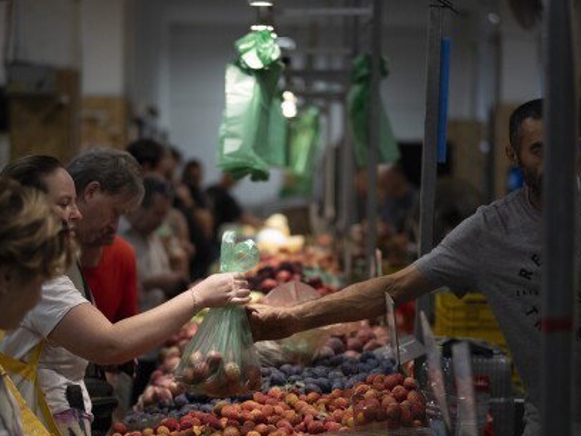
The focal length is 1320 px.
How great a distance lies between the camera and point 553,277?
250 centimetres

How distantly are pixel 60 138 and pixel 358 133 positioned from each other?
699 centimetres

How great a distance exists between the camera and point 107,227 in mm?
4461

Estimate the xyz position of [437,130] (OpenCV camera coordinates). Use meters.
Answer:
(0.52, -0.31, 4.72)

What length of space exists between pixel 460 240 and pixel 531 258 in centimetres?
26

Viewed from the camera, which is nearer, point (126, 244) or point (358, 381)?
point (358, 381)

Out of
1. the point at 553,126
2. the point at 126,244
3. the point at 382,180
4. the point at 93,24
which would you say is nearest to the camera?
the point at 553,126

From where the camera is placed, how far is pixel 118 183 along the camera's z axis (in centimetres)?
433

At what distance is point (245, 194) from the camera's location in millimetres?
33283

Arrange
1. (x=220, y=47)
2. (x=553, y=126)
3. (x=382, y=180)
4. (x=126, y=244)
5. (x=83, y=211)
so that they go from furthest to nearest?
(x=220, y=47) → (x=382, y=180) → (x=126, y=244) → (x=83, y=211) → (x=553, y=126)

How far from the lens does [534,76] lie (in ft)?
71.9

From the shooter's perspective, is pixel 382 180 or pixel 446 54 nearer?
pixel 446 54

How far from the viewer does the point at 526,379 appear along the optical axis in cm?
403

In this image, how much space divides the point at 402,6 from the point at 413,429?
22522 mm

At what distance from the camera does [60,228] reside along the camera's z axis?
2771 millimetres

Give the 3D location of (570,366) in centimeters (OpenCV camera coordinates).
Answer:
(53, 28, 250)

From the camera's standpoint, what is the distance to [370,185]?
279 inches

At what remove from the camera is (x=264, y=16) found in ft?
21.4

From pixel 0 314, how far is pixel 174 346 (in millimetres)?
4284

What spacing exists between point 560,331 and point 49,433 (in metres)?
1.59

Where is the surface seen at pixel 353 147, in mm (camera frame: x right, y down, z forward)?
(449, -499, 9417)

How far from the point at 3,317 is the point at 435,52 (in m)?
2.42

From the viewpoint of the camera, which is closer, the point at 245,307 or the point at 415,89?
the point at 245,307
